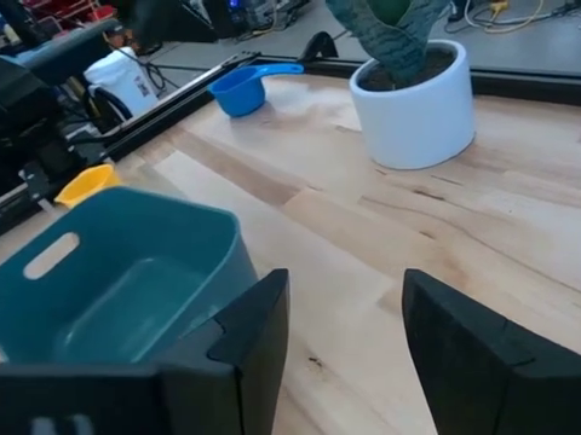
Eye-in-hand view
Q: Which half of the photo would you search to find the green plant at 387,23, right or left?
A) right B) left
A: A)
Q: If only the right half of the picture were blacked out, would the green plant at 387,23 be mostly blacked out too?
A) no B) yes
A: B)
